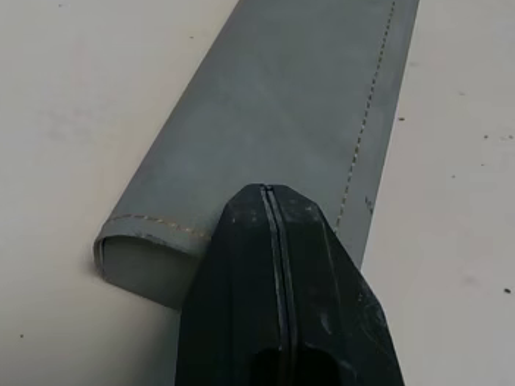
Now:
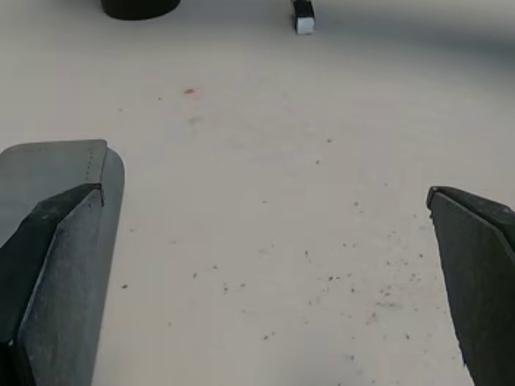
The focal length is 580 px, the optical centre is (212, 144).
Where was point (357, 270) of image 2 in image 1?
out of view
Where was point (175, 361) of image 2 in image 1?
[458, 218]
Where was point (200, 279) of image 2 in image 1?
[492, 143]
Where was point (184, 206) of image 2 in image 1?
[474, 60]
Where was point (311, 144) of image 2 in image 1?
out of view
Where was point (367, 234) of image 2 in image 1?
out of view
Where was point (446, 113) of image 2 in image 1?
out of view
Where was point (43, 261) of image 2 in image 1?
on the gripper
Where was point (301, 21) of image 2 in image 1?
out of view
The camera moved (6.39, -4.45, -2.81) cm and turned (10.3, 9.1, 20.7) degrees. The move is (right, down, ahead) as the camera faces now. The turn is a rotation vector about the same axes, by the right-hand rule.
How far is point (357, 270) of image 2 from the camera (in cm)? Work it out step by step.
Match in image 1: out of view, so can't triangulate
Depth ≈ 21.8 cm
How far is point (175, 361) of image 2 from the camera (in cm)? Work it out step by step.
Match in image 1: (458, 218)
Lens distortion: small
Corrected for the turn = (458, 218) rotated by (-10.3, -9.1, -20.7) degrees = (390, 244)
Disparity in x = 390 - 175 = 215 px
Pixels from centre = 390 - 212 = 178 px
Depth = (focal length * move right - pixels from centre * move ahead) / disparity = (580 * 6.39 - 178 * (-2.81)) / 215 = (3706.2 - (-500.18)) / 215 = 4206.38 / 215 = 19.6 cm
